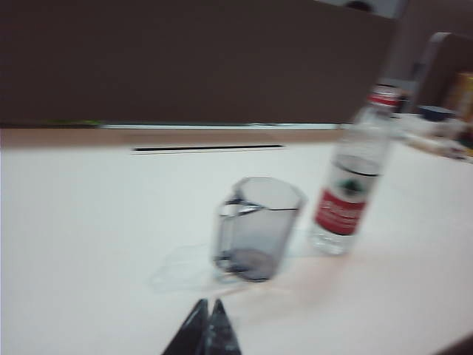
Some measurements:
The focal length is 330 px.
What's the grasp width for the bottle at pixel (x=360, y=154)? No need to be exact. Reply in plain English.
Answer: I'd say 0.06 meters.
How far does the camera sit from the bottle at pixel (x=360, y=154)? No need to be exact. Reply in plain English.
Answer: Roughly 0.42 meters.
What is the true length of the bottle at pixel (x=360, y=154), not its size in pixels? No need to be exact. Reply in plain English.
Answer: It's about 0.22 meters long.
